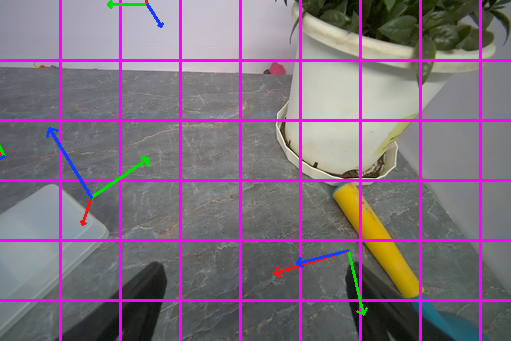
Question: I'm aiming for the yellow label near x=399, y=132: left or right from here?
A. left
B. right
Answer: B

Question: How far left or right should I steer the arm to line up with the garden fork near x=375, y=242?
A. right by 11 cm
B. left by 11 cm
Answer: A

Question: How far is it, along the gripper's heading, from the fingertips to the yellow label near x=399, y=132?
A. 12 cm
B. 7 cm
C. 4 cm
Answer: A

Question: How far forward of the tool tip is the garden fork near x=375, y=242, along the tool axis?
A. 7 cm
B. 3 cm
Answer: A

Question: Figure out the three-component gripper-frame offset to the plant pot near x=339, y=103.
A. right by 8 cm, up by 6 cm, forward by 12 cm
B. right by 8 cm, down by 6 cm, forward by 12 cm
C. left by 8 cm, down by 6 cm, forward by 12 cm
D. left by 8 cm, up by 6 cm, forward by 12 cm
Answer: A

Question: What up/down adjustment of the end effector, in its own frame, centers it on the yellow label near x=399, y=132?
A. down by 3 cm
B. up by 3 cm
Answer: B

